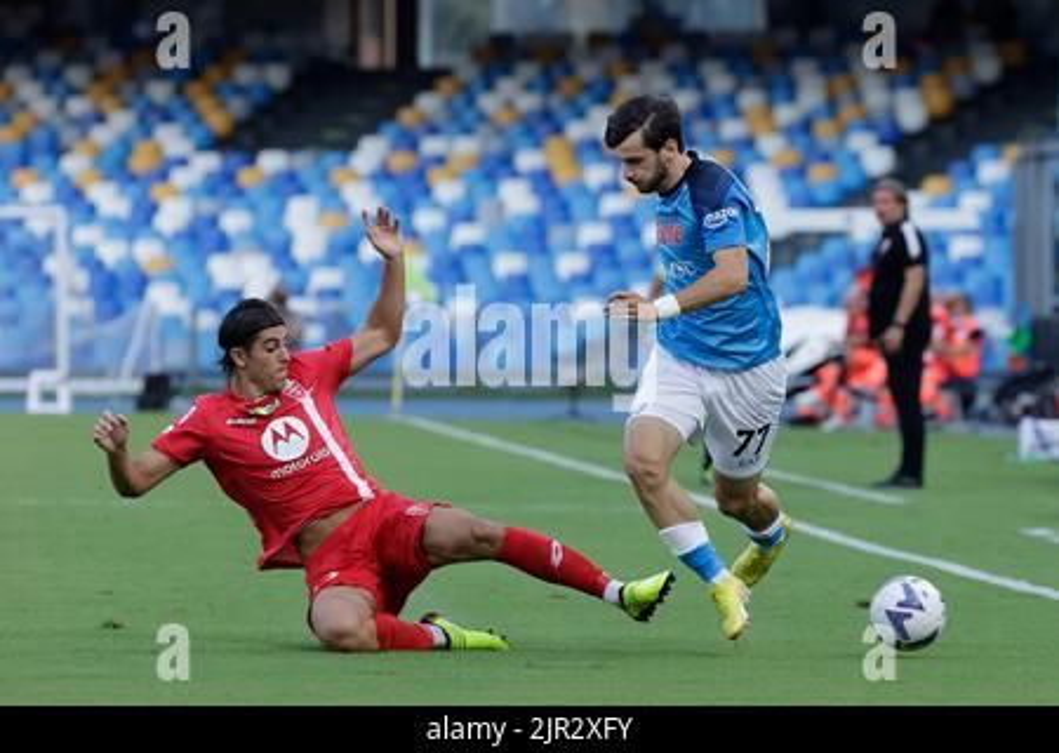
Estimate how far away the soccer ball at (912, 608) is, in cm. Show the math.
Edges: (869, 613), (946, 613)
Real size ~ 27.7 cm
Size in pixels = 946 - 869 = 77 px
Focal length ~ 5300 px
Depth = focal length * real size / size in pixels = 5300 * 27.7 / 77 = 1906.6 cm
